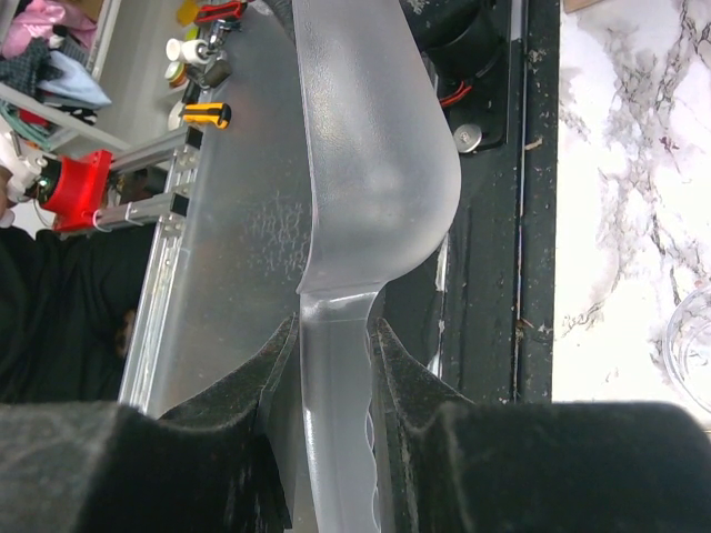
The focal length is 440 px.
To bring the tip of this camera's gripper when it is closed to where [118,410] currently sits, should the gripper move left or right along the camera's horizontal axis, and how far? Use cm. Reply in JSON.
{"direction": "left", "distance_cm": 1.6}

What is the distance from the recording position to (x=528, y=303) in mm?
350

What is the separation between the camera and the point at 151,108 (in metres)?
2.362

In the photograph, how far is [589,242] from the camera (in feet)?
1.085

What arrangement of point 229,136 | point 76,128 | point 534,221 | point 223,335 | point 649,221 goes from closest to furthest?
point 649,221, point 534,221, point 223,335, point 229,136, point 76,128

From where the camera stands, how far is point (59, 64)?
1.660 meters

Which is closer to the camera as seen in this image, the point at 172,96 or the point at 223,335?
the point at 223,335

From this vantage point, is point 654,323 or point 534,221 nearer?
point 654,323

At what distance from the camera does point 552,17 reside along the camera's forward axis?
398mm

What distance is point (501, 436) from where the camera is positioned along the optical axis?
0.105 ft

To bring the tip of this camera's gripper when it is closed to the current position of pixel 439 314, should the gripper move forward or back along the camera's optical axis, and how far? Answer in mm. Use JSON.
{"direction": "forward", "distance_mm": 238}

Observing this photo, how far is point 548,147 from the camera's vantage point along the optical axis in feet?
1.215

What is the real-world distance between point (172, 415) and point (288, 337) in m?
0.052

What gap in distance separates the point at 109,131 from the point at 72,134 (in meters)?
0.332

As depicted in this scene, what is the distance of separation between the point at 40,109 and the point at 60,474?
6.735ft

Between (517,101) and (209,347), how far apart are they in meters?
0.459

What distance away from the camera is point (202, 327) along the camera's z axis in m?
0.588

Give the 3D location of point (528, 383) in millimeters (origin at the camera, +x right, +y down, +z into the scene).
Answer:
(131, 88, 335)

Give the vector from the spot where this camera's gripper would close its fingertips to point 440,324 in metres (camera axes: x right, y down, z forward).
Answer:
(0.078, 0.029, 0.235)

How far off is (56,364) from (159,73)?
207.0cm

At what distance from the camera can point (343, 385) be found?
5.41 inches

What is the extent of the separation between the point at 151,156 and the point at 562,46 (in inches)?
26.37

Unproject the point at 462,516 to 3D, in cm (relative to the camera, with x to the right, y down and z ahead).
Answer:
(0.8, 2.0, 3.5)

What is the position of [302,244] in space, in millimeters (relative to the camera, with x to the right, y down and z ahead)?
(-66, -29, 513)

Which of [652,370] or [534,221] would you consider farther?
[534,221]

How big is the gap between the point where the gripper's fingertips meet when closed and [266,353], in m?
0.044

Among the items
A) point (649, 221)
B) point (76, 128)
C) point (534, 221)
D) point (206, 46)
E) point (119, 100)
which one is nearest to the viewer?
point (649, 221)
